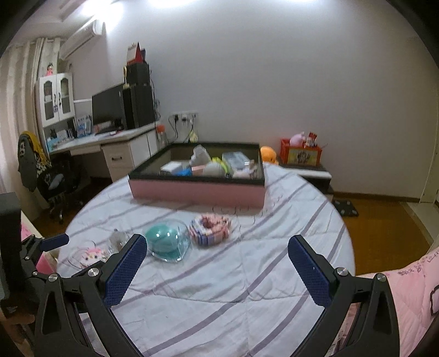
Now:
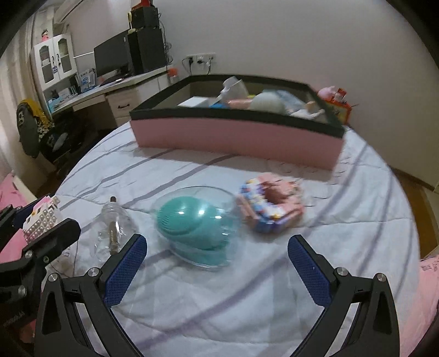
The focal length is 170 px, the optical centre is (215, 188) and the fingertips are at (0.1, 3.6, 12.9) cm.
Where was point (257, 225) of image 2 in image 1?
[198, 240]
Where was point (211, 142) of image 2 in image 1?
[179, 195]
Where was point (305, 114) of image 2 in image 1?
[244, 172]
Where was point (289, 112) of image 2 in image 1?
[234, 172]
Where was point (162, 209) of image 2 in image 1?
[147, 232]
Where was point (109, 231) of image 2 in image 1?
[116, 244]
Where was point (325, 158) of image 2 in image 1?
[254, 201]
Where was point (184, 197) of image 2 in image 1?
[160, 226]
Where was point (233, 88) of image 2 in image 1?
[199, 155]
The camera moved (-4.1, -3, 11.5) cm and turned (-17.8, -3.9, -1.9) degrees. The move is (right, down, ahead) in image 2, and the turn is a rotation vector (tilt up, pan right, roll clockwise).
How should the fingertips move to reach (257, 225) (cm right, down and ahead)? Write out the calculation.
Match in image 1: (198, 240)
Lens distortion: small
Corrected for the turn = (198, 240) rotated by (17.8, 3.9, 1.9) degrees = (209, 185)
Shift in x = 209 − 257 = -48 px
Pixels from centre = 209 − 215 = -6 px
Depth = (focal length × move right − pixels from centre × move ahead) / shift = (170 × (-4.1) − (-6) × 11.5) / (-48) = (-697 − (-69)) / (-48) = -628 / (-48) = 13.1 cm
Right of the camera ≈ 3.3 cm
Down from the camera ≈ 3.0 cm
Offset = (right, down, depth) − fingertips = (3.3, 3.0, 13.1) − (0.1, 3.6, 12.9) = (3.2, -0.6, 0.2) cm
Is that point where the fingertips would close? maybe
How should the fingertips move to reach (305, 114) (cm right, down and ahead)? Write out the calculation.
Match in image 1: (244, 172)
Lens distortion: too large to triangulate
Depth ≈ 19.3 cm
Right of the camera ≈ 12.2 cm
Down from the camera ≈ -10.1 cm
Offset = (right, down, depth) − fingertips = (12.2, -10.1, 19.3) − (0.1, 3.6, 12.9) = (12.1, -13.7, 6.4) cm
Is that point where the fingertips would close? no
